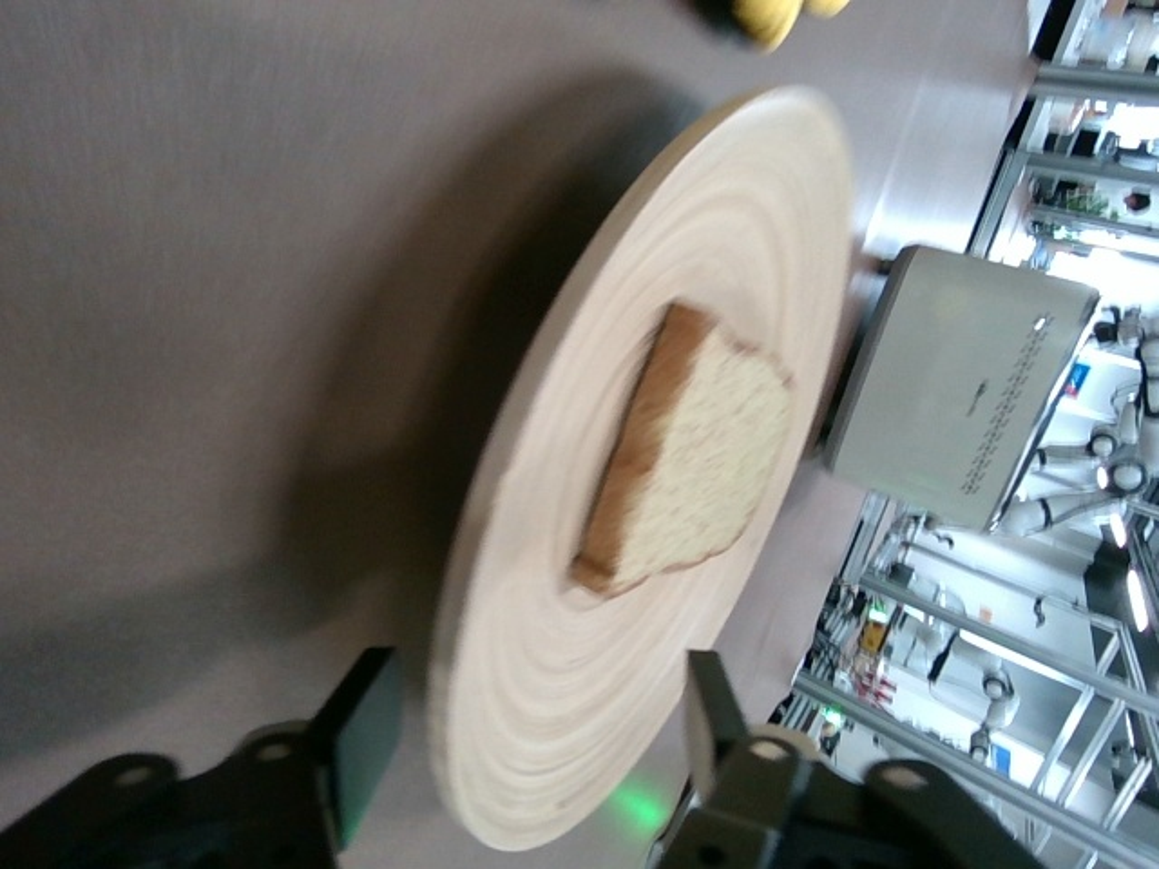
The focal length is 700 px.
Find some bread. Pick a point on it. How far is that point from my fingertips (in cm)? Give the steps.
Where the fingertips would meet: pixel (541, 707), depth ≈ 16.4 cm
Bread: pixel (707, 424), depth ≈ 28.3 cm
Forward = object depth - fingertip depth = 28.3 - 16.4 = 11.9 cm
Right of the fingertips ≈ 5.9 cm
Down from the fingertips ≈ -6.9 cm
Total distance = √(forward² + right² + down²) = √(11.9² + 5.9² + (-6.9)²) = 15.0 cm
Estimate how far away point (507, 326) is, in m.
0.215
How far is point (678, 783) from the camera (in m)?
0.720
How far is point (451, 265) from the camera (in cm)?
18.5
